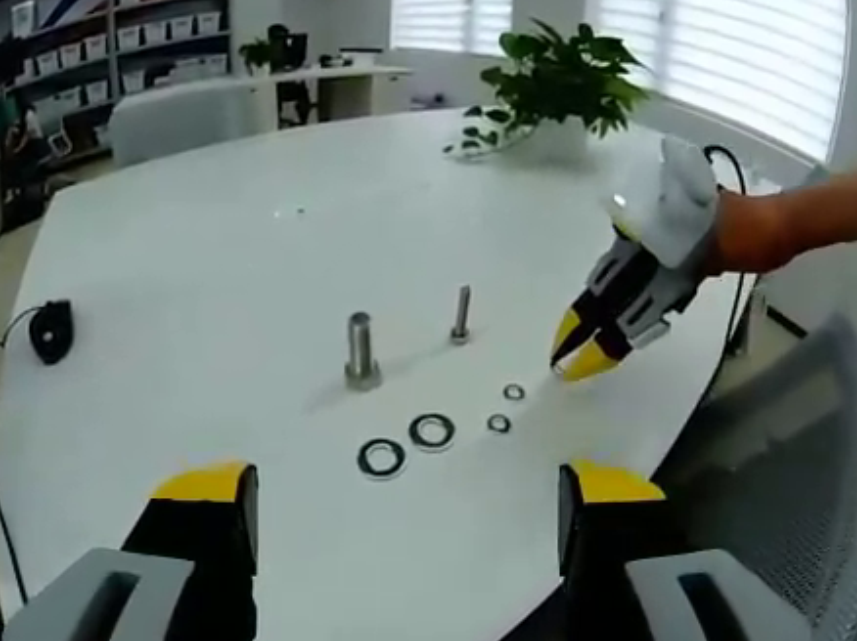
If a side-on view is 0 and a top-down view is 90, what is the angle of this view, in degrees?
39°
